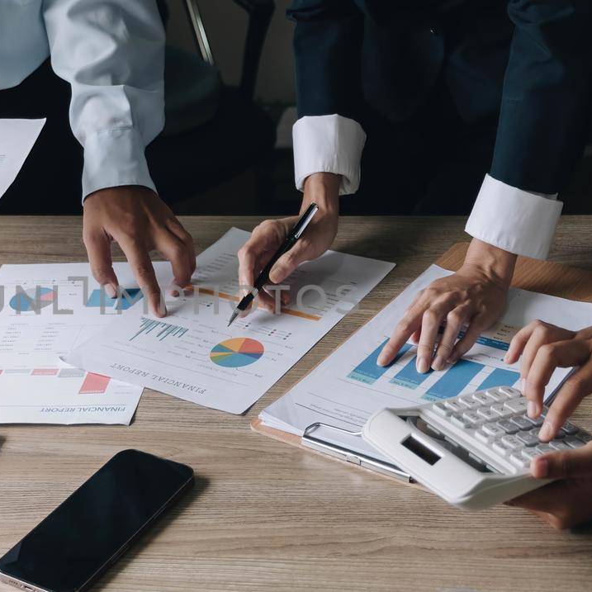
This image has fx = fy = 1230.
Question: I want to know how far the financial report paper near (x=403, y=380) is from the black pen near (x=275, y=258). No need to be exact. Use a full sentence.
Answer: The estimated distance from the black pen near (x=275, y=258) to the financial report paper near (x=403, y=380) is 205mm.

